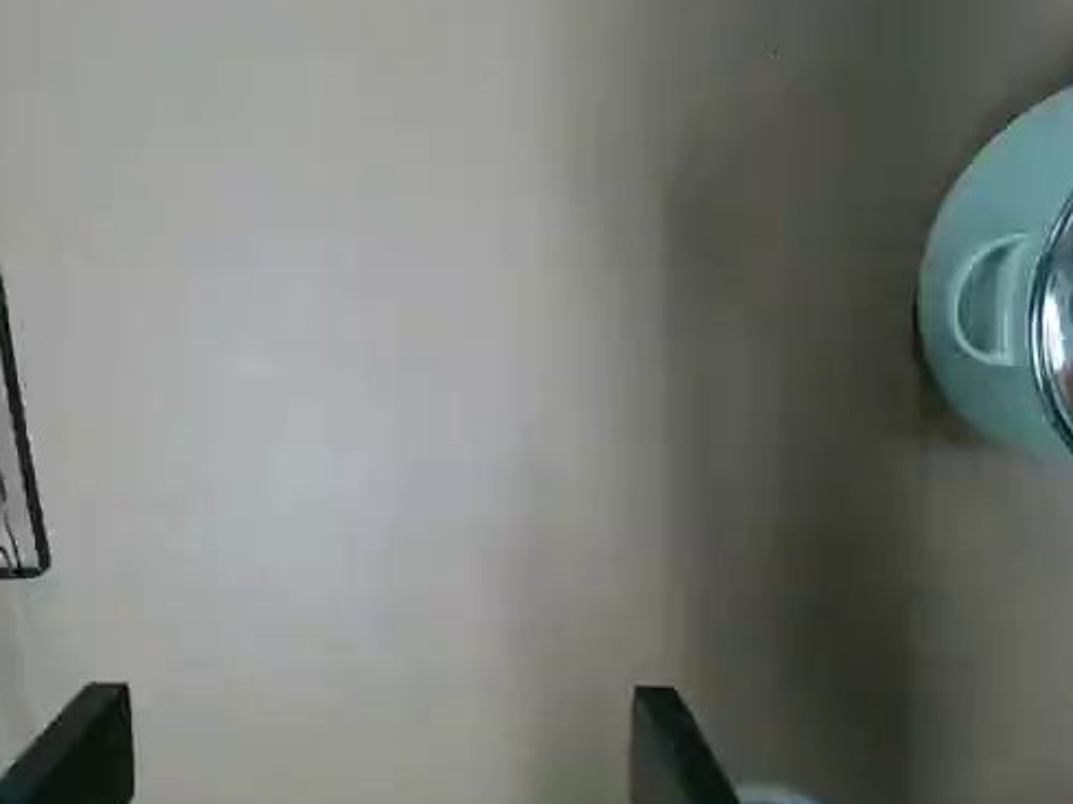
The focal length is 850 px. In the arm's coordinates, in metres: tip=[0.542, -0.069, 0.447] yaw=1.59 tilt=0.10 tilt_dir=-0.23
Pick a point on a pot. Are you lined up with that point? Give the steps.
Pot: at (1043, 301)
Where the gripper would land: (447, 352)
Error right in the image ≈ 0.313 m
Error up in the image ≈ 0.047 m
Image right, in the arm's axes = (cos(yaw), sin(yaw)) = (cos(1.59), sin(1.59)) = (-0.019, 1.000)
Image up, in the arm's axes = (-sin(yaw), cos(yaw)) = (-1.000, -0.019)
Move = error right * image right + error up * image up = 0.313 * (-0.019, 1.000) + 0.047 * (-1.000, -0.019) = (-0.053, 0.312) m
Goal = tip + move = (0.542, -0.069) + (-0.053, 0.312) = (0.489, 0.243) m
Length of the move = sqrt((-0.053)^2 + 0.312^2) = 0.316 m
Lined up (within 0.02 m)? 0.316 >= 0.02, so no
